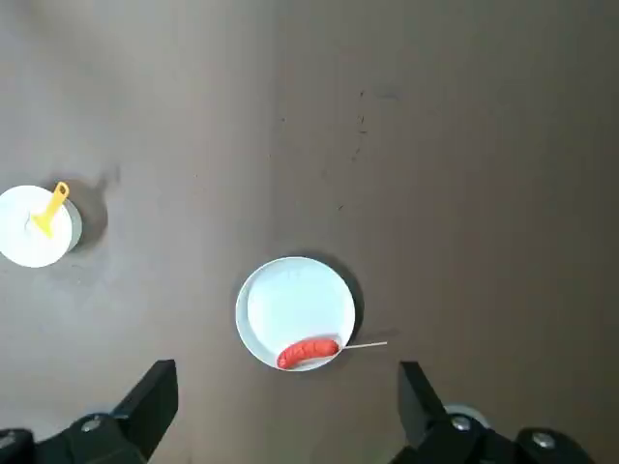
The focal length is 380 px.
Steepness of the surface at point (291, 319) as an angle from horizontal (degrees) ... 0
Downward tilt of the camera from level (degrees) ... 83
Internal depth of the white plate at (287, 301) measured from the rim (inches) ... 0.5
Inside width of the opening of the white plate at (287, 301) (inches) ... 6.7
